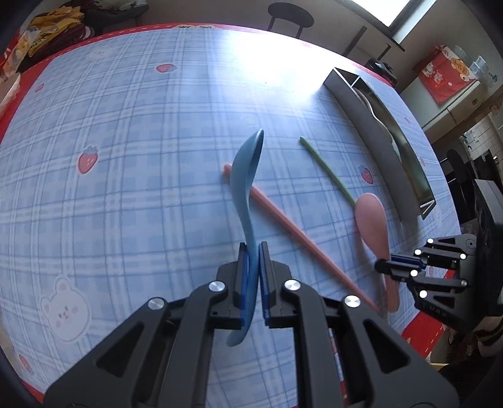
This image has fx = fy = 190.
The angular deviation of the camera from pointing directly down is 26 degrees.
